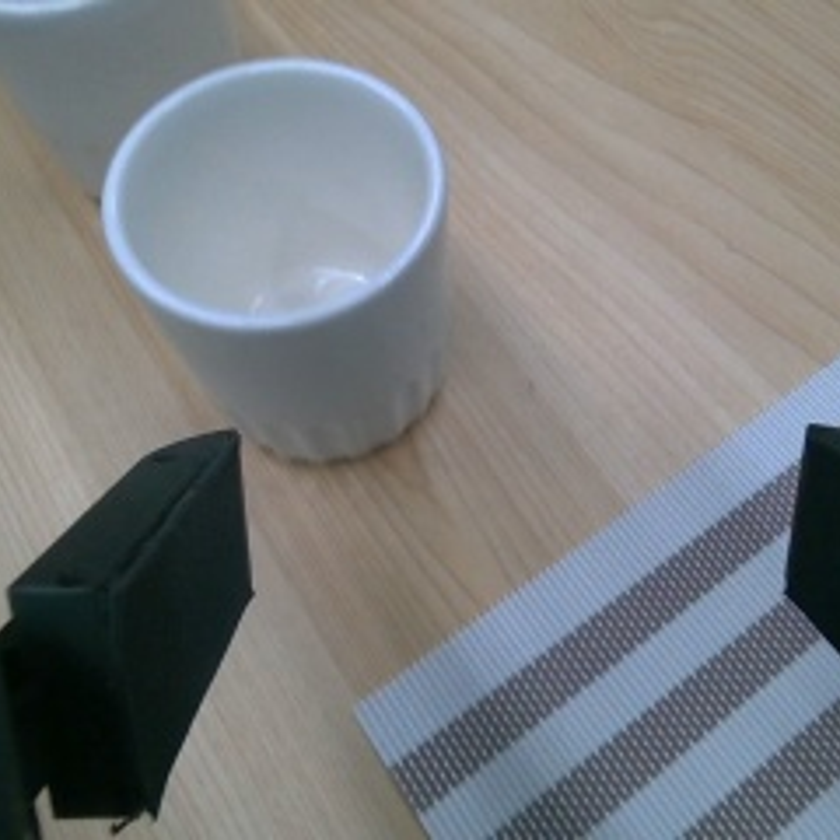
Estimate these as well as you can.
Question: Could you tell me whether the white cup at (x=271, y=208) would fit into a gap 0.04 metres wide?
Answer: nope

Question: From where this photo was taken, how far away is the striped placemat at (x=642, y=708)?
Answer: 16.5 centimetres

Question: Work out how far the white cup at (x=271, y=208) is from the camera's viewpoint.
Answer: 17.7 centimetres

